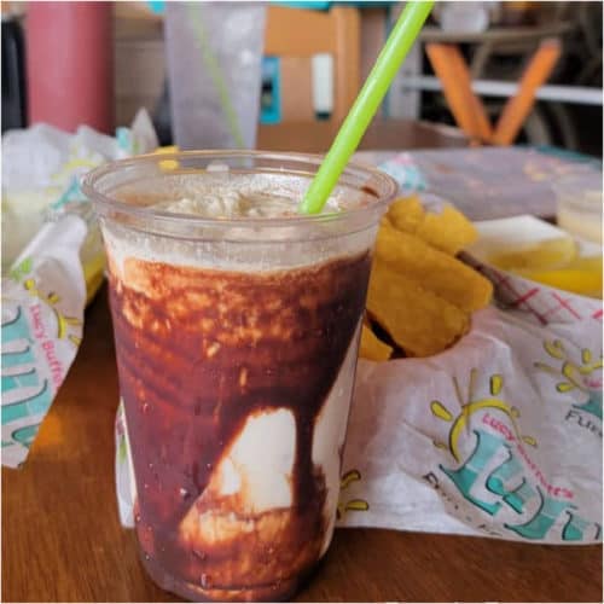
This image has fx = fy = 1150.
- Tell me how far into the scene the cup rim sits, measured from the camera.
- 32.6 centimeters
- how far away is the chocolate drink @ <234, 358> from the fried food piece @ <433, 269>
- 16.7 centimeters
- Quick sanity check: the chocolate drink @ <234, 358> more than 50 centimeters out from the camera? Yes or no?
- no
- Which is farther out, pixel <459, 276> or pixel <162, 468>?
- pixel <459, 276>
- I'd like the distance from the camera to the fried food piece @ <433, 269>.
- 49.0 centimeters
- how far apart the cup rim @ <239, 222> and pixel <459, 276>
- 18.3 centimeters
